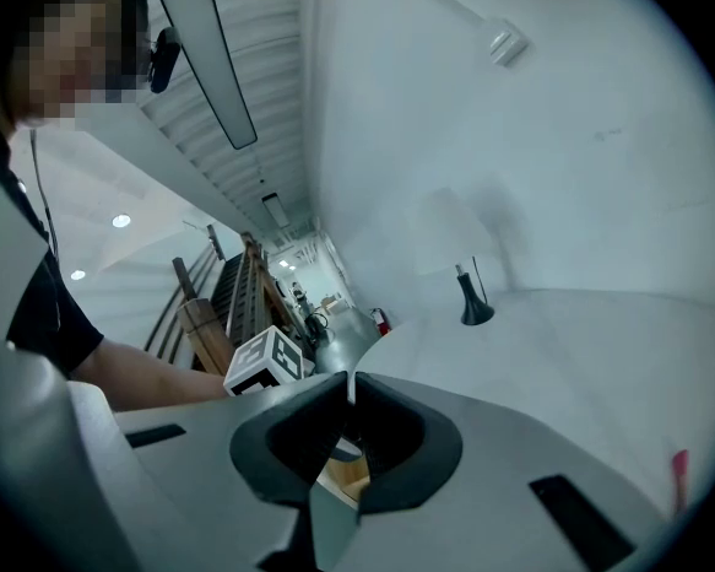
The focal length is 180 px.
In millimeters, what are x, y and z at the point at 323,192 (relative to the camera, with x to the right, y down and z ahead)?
(-415, -1146, 2079)

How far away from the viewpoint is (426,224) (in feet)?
1.326

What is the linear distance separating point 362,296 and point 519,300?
8.365 ft

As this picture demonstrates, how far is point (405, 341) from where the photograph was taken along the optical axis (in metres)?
0.579

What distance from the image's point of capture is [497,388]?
10.03 inches

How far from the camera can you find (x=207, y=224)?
4049 millimetres

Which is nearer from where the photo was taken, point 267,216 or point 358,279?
point 358,279

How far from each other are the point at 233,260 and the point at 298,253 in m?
1.700

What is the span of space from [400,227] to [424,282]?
0.345 metres

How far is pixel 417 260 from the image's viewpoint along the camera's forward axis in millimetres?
460

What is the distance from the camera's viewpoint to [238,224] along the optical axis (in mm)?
2484

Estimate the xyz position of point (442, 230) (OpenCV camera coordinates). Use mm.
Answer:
(191, -125, 385)

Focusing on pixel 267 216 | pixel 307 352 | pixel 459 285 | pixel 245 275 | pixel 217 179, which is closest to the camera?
pixel 459 285

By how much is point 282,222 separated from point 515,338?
3281 millimetres

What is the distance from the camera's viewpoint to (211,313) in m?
0.932

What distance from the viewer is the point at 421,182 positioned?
659mm

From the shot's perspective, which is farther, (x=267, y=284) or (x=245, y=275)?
(x=267, y=284)

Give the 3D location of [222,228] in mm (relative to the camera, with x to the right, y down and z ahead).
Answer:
(-3613, -1530, 4153)

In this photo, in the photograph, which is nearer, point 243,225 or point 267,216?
point 243,225

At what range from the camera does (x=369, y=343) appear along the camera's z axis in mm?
2500

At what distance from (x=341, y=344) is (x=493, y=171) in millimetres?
2919

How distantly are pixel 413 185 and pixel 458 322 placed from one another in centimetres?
56.9

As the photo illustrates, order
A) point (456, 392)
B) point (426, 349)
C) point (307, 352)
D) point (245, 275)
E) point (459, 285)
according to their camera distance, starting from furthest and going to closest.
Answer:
point (307, 352) > point (245, 275) > point (459, 285) > point (426, 349) > point (456, 392)
